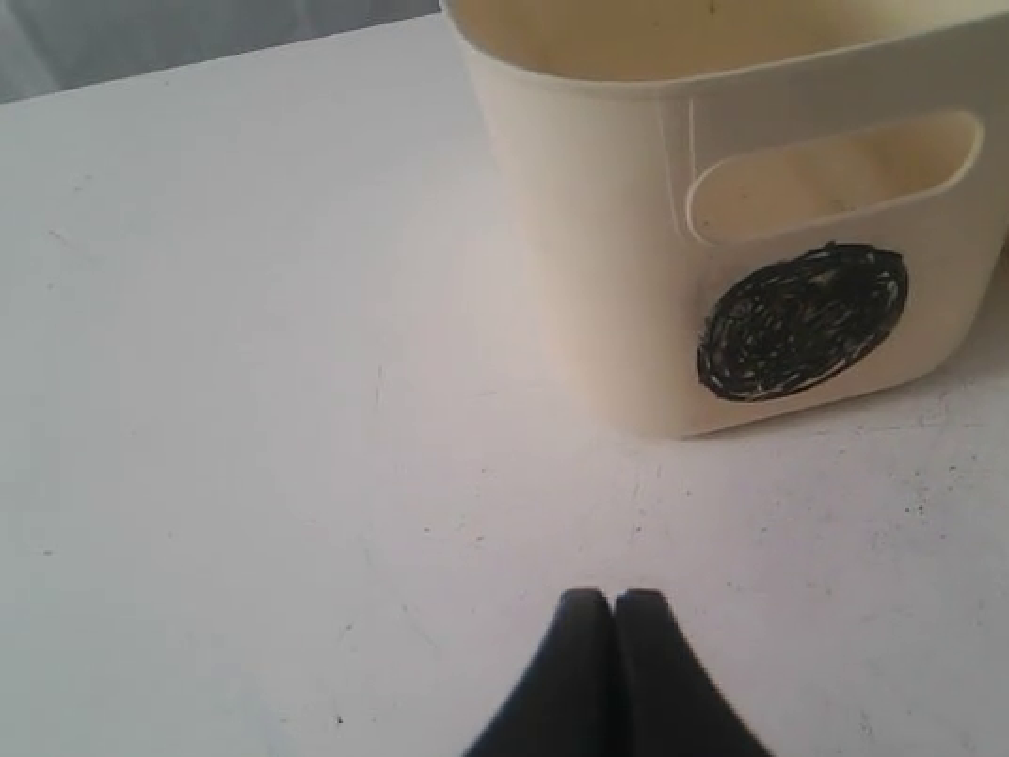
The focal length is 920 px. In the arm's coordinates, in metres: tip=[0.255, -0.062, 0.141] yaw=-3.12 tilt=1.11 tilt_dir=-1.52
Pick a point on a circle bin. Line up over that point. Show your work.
Circle bin: pixel (767, 189)
Going straight down, the gripper lands: below the picture
Gap right in the picture ≈ 0.063 m
Gap up in the picture ≈ 0.296 m
Picture right, in the arm's axes = (cos(yaw), sin(yaw)) = (cos(-3.12), sin(-3.12)) = (-1.000, -0.022)
Picture up, in the arm's axes = (-sin(yaw), cos(yaw)) = (0.022, -1.000)
Move = gap right × picture right + gap up × picture up = 0.063 × (-1.000, -0.022) + 0.296 × (0.022, -1.000) = (-0.056, -0.297) m
New position = tip + move = (0.255, -0.062) + (-0.056, -0.297) = (0.199, -0.359) m
Distance to move = √((-0.056)² + (-0.297)²) = 0.302 m
Lined up before moving (within 0.02 m)? 0.302 ≥ 0.02, so no
